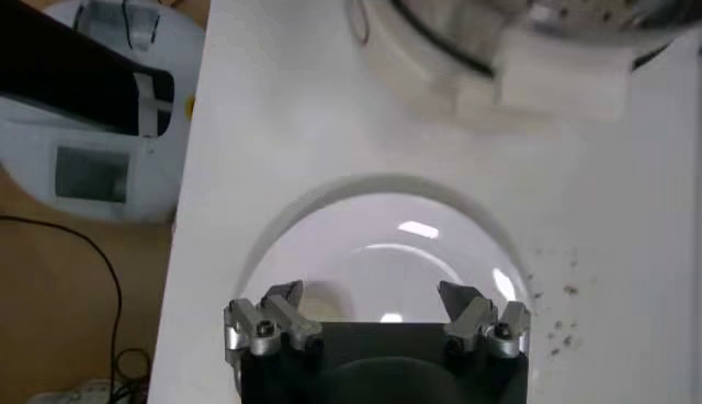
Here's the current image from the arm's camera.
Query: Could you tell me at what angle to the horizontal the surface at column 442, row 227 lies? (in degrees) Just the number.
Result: 23
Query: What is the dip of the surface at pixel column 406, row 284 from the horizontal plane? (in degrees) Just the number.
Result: 2
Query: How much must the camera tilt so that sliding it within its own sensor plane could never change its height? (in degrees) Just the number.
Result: 6
